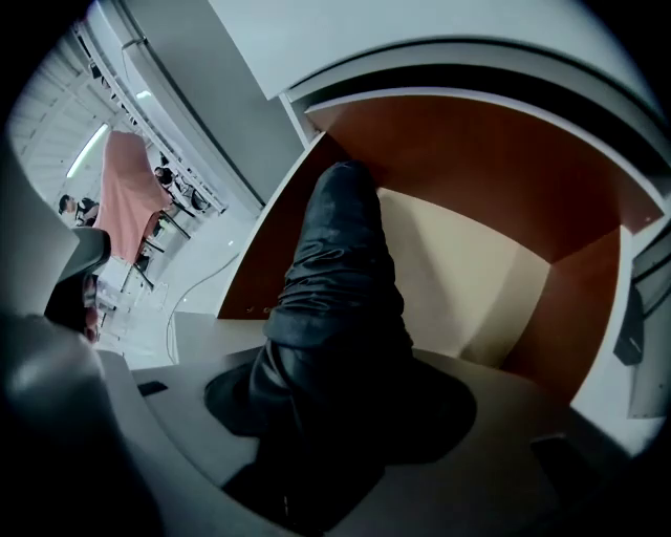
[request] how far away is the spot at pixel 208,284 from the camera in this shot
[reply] 476 millimetres or so.
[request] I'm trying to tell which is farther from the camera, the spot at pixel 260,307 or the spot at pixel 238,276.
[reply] The spot at pixel 260,307, by depth.
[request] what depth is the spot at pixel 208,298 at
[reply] 441 millimetres, roughly.
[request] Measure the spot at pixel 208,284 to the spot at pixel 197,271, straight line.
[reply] I'd say 168 millimetres.
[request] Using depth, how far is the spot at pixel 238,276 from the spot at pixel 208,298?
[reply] approx 426 millimetres
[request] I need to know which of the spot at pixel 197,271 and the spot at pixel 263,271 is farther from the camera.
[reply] The spot at pixel 197,271 sits farther back.
